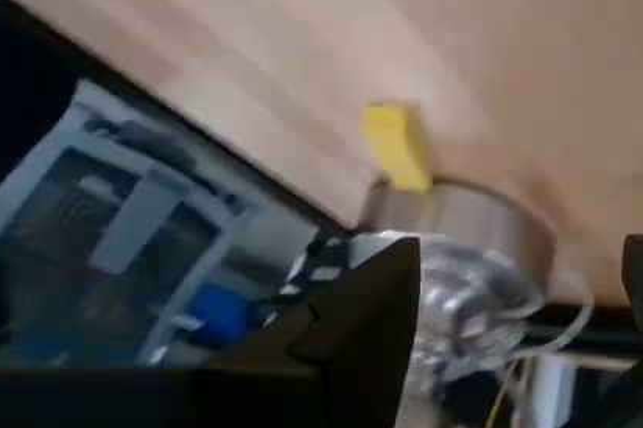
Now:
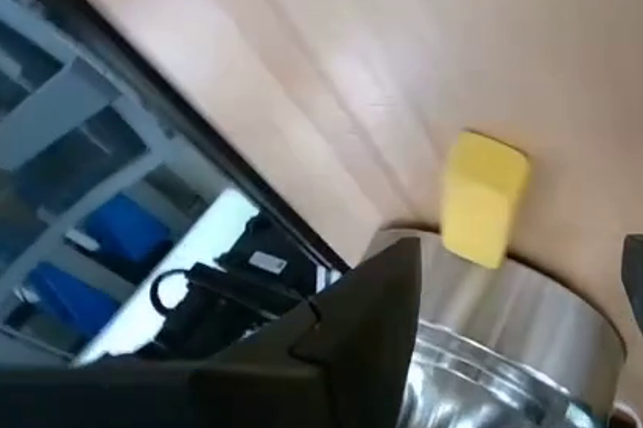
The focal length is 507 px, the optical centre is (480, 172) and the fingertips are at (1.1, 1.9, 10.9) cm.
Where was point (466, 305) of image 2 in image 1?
[426, 222]
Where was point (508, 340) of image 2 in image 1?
[456, 235]
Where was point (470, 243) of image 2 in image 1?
[405, 178]
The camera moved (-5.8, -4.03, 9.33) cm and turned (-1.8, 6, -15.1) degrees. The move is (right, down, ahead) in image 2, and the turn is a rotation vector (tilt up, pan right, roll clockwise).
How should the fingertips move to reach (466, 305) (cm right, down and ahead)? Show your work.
In image 1: (426, 222)
Lens distortion: small
Without the rotation = (426, 222) rotated by (1.8, -6, 15.1) degrees = (363, 184)
Disparity in y = 184 - 305 = -121 px
Pixels from centre = 184 - 172 = 12 px
Depth = (focal length * move down - pixels from centre * move ahead) / disparity = (507 * (-4.03) - 12 * 9.33) / (-121) = (-2043.21 - 111.96) / (-121) = -2155.17 / (-121) = 17.8 cm
Right of the camera = (x - centre x) * depth / focal length = (466 - 480) * 17.8 / 507 = -0.5 cm
Down from the camera = (y - centre y) * depth / focal length = (305 - 172) * 17.8 / 507 = 4.7 cm
Offset = (right, down, depth) - fingertips = (-0.5, 4.7, 17.8) - (1.1, 1.9, 10.9) = (-1.6, 2.8, 6.9) cm
Is that point where the fingertips would close? no
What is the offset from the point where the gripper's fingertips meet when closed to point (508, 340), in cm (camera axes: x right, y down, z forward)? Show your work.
In image 1: (456, 235)
Lens distortion: small
Without the rotation = (456, 235) rotated by (1.8, -6, 15.1) degrees = (389, 204)
Disparity in y = 204 - 340 = -136 px
Pixels from centre = 204 - 172 = 32 px
Depth = (focal length * move down - pixels from centre * move ahead) / disparity = (507 * (-4.03) - 32 * 9.33) / (-136) = (-2043.21 - 298.56) / (-136) = -2341.77 / (-136) = 17.2 cm
Right of the camera = (x - centre x) * depth / focal length = (508 - 480) * 17.2 / 507 = 0.9 cm
Down from the camera = (y - centre y) * depth / focal length = (340 - 172) * 17.2 / 507 = 5.7 cm
Offset = (right, down, depth) - fingertips = (0.9, 5.7, 17.2) - (1.1, 1.9, 10.9) = (-0.2, 3.8, 6.3) cm
Is that point where the fingertips would close? no
